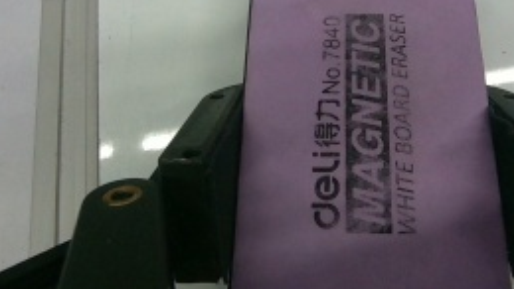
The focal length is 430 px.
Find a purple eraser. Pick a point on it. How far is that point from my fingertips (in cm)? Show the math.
Where the fingertips would meet: at (354, 131), depth ≈ 11.4 cm
Purple eraser: at (372, 258), depth ≈ 7.3 cm
Forward = object depth - fingertip depth = 7.3 - 11.4 = -4.1 cm
Right of the fingertips ≈ 0.0 cm
Down from the fingertips ≈ 1.9 cm
Straight-line distance = √(forward² + right² + down²) = √((-4.1)² + 0.0² + 1.9²) = 4.5 cm
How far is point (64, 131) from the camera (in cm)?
12.5
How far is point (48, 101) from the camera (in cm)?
13.5
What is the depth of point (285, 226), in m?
0.075
